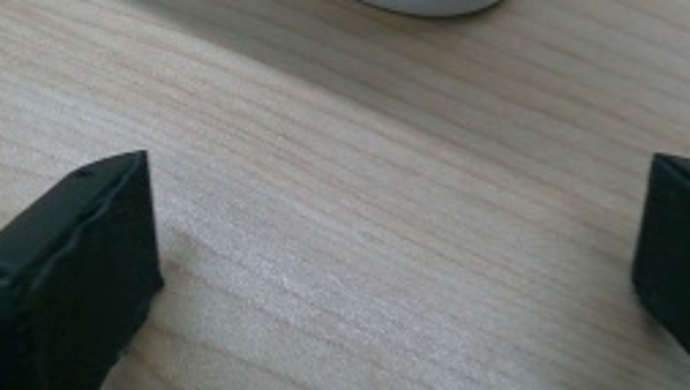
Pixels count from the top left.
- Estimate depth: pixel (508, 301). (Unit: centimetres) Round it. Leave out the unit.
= 10
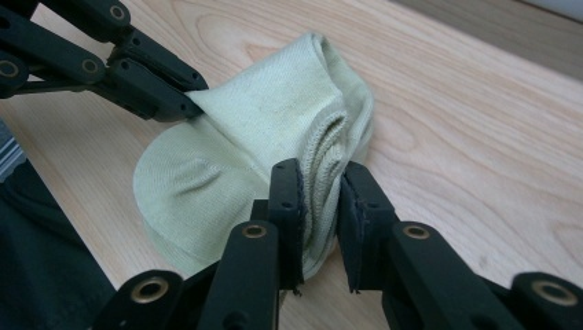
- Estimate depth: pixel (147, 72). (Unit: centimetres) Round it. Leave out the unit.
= 12
